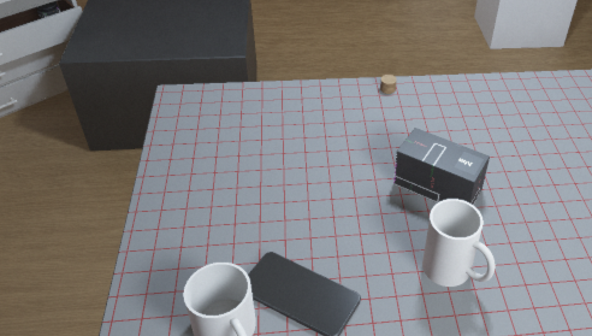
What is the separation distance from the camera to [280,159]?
1.032m

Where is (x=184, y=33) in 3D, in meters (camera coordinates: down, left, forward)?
(-0.478, 0.390, 2.172)

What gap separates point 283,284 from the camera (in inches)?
33.27

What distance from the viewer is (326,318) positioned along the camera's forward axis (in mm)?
804

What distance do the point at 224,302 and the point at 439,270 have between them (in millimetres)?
293

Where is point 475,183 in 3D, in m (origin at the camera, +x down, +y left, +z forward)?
(0.025, -0.271, 0.885)

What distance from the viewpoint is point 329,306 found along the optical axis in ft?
2.678

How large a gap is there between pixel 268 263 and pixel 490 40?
7.299 ft

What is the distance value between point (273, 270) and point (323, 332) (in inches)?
4.70

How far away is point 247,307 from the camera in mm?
757

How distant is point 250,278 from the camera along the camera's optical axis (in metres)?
0.855

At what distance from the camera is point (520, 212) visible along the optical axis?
0.923 metres

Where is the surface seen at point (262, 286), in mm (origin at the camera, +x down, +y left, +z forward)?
(160, 43, 846)

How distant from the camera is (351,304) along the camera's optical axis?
0.817 metres

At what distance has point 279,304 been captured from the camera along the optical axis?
0.824 meters
